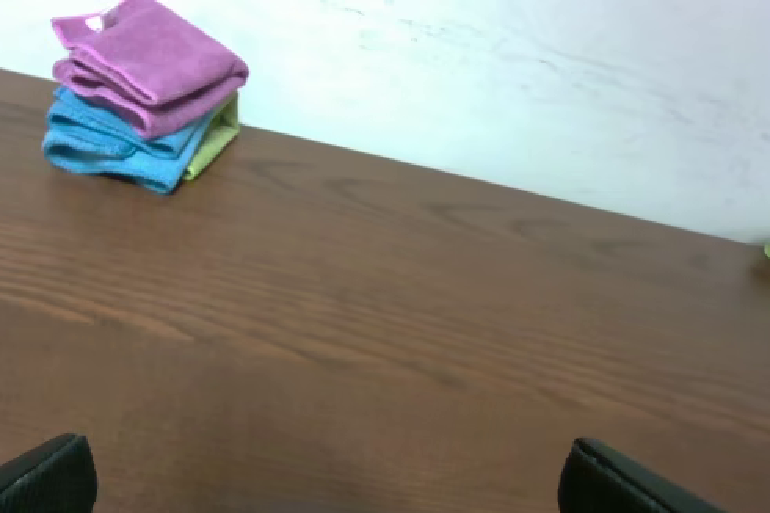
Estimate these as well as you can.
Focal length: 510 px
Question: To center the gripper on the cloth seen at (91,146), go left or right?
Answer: Left

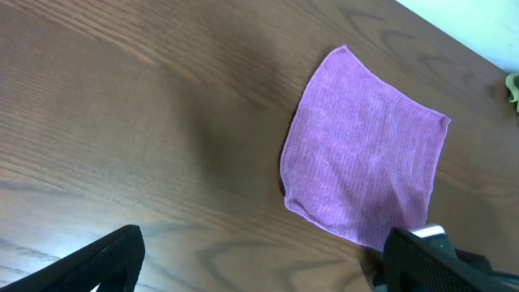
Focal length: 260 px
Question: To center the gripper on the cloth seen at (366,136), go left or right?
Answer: Right

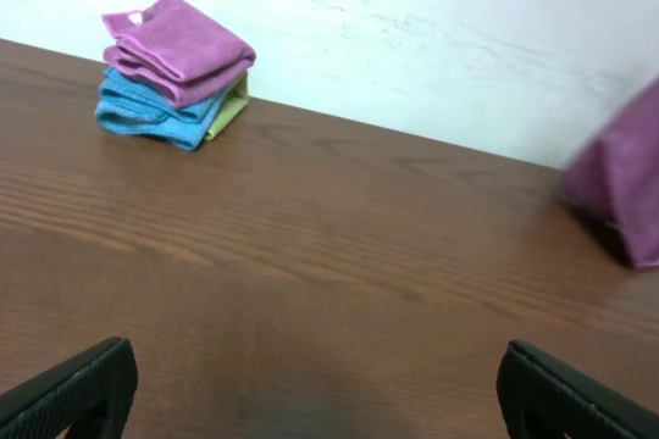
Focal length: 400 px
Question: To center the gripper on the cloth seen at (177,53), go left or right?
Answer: Left

